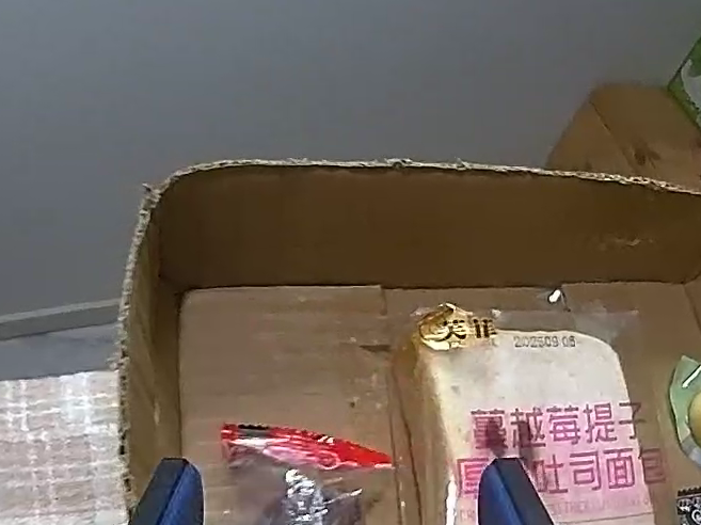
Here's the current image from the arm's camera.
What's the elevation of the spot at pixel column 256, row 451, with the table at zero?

0.9 inches

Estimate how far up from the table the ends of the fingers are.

3.6 inches

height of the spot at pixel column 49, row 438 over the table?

0.0 inches

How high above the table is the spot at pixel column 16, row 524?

0.0 inches

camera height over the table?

8.6 inches

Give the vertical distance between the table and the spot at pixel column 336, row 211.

1.8 inches

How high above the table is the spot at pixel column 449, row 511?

1.4 inches

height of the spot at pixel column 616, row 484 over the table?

1.5 inches

